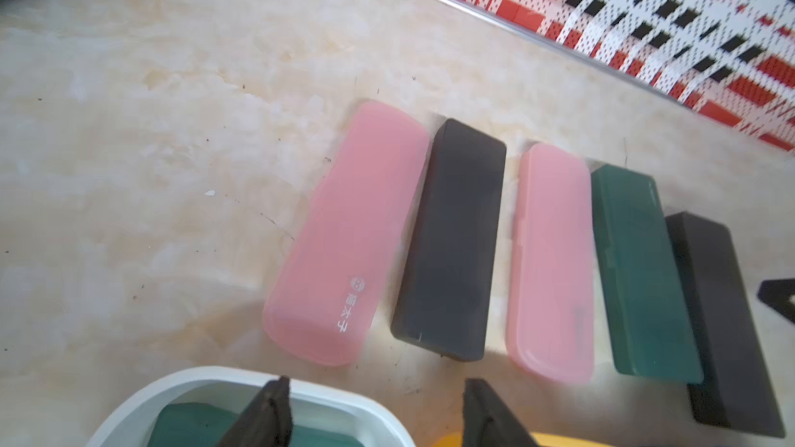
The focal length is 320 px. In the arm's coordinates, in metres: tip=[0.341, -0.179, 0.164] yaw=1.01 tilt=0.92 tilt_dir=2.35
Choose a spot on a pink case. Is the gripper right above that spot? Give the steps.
Pink case: pixel (319, 308)
Where the gripper would land: (330, 386)
Offset right in the picture ≈ -0.002 m
Offset up in the picture ≈ 0.044 m
Picture right, in the arm's axes = (cos(yaw), sin(yaw)) = (cos(1.01), sin(1.01)) = (0.532, 0.847)
Picture up, in the arm's axes = (-sin(yaw), cos(yaw)) = (-0.847, 0.532)
Move = offset right · picture right + offset up · picture up = -0.002 · (0.532, 0.847) + 0.044 · (-0.847, 0.532) = (-0.038, 0.022) m
New position = tip + move = (0.341, -0.179) + (-0.038, 0.022) = (0.303, -0.157) m
Distance to move = √((-0.038)² + 0.022²) = 0.044 m
Lined up (within 0.02 m)? 0.044 ≥ 0.02, so no
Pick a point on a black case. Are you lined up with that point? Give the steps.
Black case: pixel (441, 308)
Where the gripper would land: (330, 386)
Offset right in the picture ≈ 0.087 m
Offset up in the picture ≈ 0.045 m
Picture right, in the arm's axes = (cos(yaw), sin(yaw)) = (cos(1.01), sin(1.01)) = (0.532, 0.847)
Picture up, in the arm's axes = (-sin(yaw), cos(yaw)) = (-0.847, 0.532)
Move = offset right · picture right + offset up · picture up = 0.087 · (0.532, 0.847) + 0.045 · (-0.847, 0.532) = (0.008, 0.098) m
New position = tip + move = (0.341, -0.179) + (0.008, 0.098) = (0.349, -0.081) m
Distance to move = √(0.008² + 0.098²) = 0.098 m
Lined up (within 0.02 m)? 0.098 ≥ 0.02, so no
